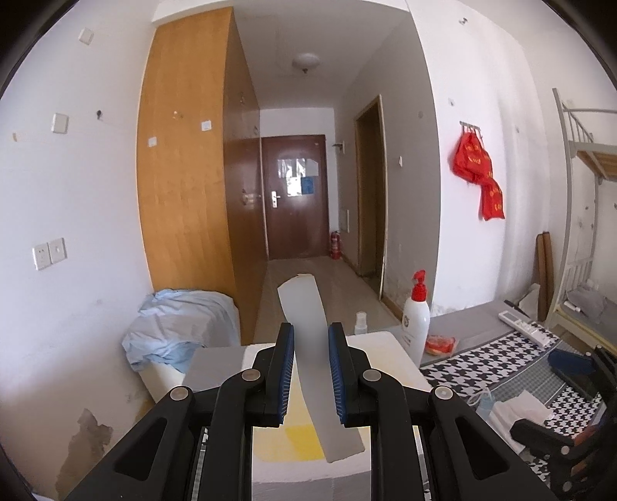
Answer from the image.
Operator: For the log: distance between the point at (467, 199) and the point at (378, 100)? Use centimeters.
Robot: 129.4cm
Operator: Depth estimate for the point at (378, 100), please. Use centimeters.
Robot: 177.1cm
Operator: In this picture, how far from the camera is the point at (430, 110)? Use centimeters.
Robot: 114.0cm
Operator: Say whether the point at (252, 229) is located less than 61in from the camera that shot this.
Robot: no
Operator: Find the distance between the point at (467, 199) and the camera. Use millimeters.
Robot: 1281mm
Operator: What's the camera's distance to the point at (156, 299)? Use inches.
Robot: 49.1in
